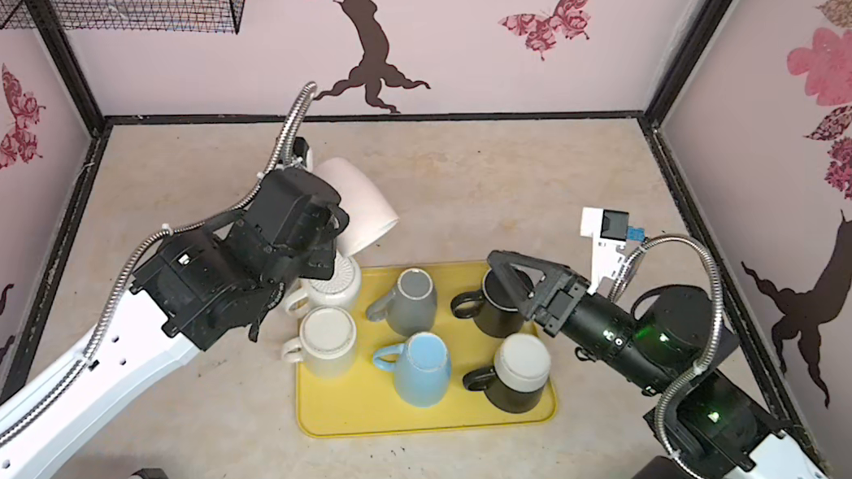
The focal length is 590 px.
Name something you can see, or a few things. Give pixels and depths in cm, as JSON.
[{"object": "white mug red interior", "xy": [325, 335], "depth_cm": 85.1}, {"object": "grey mug", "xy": [408, 310], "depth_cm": 88.0}, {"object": "black mug white base", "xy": [519, 375], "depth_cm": 78.9}]
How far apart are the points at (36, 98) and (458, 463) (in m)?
0.919
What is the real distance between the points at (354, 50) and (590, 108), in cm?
51.6
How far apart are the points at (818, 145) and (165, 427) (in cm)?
102.1
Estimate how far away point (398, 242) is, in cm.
104.7
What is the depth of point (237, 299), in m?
0.453
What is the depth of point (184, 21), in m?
0.899
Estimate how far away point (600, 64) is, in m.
1.201
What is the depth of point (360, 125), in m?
1.237
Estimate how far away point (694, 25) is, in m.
1.105
